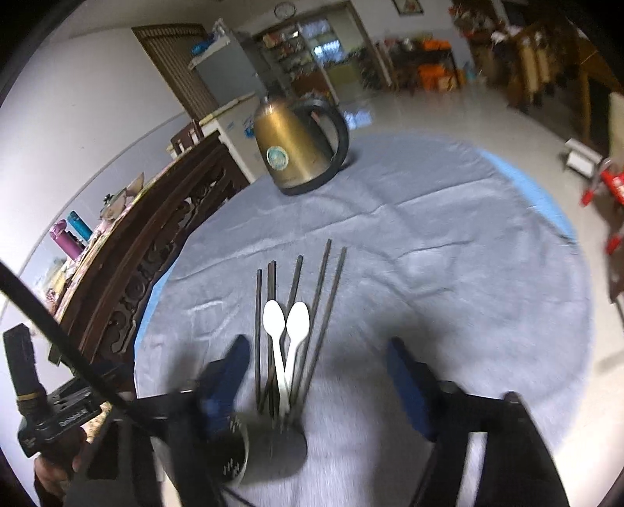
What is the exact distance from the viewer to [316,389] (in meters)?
0.231

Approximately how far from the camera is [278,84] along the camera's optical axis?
2.467 meters

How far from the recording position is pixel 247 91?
6.820 ft

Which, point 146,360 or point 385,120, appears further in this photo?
point 385,120

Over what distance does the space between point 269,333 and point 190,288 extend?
267 mm

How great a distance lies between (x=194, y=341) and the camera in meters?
0.356

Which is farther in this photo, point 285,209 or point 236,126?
point 236,126

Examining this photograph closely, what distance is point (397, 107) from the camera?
244.5 centimetres

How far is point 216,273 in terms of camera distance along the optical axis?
450 millimetres

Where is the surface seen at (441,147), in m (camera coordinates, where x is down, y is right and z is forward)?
(-0.276, 0.272, 0.413)

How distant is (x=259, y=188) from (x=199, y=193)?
278 millimetres

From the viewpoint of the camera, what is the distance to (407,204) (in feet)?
1.126

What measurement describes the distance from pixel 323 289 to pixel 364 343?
0.314 feet

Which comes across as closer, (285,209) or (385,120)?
(285,209)

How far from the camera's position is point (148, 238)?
54.0 cm

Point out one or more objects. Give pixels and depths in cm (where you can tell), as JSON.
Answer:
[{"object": "chopsticks", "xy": [321, 280], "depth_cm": 32.3}, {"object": "grey perforated utensil cup", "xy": [238, 456]}]

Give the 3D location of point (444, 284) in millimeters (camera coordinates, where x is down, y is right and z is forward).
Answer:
(10, 144, 243)

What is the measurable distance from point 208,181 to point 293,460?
889 millimetres
